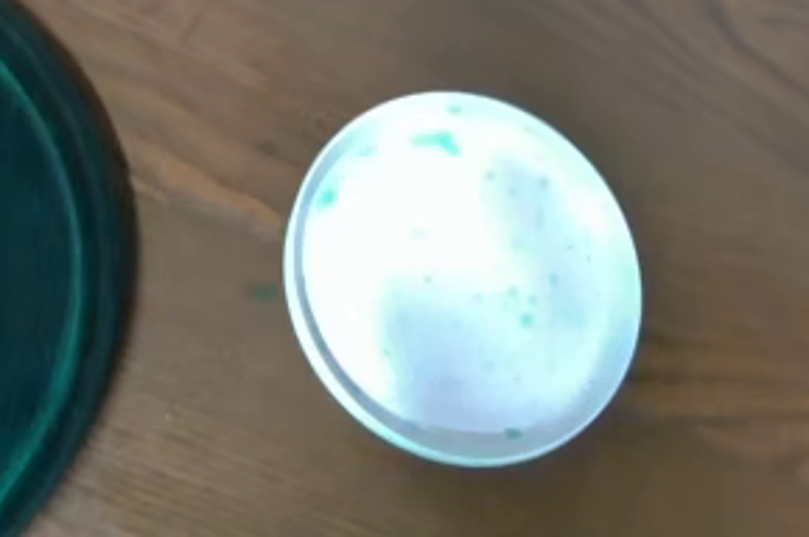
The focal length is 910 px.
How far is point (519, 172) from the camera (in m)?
0.482
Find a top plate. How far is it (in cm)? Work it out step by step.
Position in the image: (468, 278)
Edges: (463, 93), (463, 465)
Span in pixels = 465 - 93 = 372 px
Actual span ≈ 18.9 cm
Distance from the camera = focal length × actual span / span in pixels = 910 × 18.9 / 372 = 46.2 cm
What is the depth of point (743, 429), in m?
0.498
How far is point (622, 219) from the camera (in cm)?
47.6
